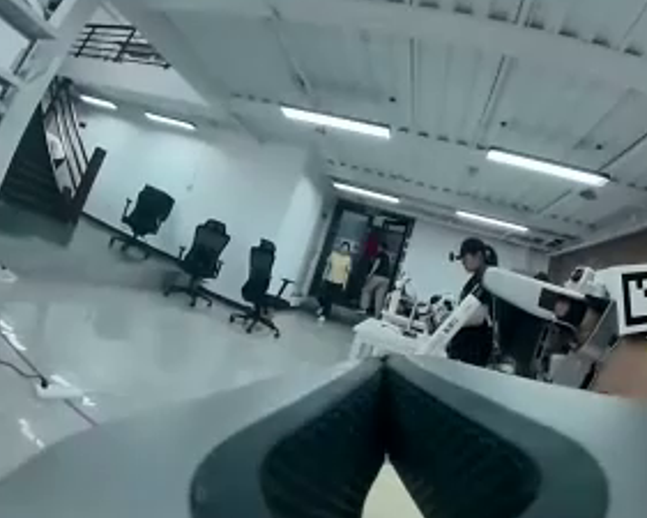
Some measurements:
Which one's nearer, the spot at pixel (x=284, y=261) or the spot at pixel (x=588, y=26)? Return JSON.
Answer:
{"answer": "spot at pixel (x=588, y=26)"}
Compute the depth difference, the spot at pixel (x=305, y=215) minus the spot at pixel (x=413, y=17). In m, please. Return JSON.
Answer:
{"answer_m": 3.11}
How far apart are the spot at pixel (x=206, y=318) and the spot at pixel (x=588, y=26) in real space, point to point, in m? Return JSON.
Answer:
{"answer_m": 4.74}
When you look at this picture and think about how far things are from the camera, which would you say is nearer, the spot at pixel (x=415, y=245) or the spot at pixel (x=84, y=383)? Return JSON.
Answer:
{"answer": "spot at pixel (x=84, y=383)"}
